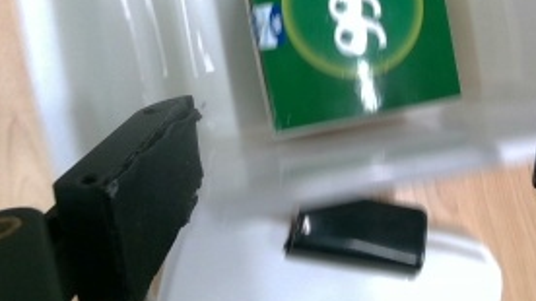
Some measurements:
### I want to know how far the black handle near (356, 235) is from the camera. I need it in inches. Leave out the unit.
8.2

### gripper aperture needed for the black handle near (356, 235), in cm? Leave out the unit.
3.5

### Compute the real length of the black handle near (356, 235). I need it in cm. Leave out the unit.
6.9

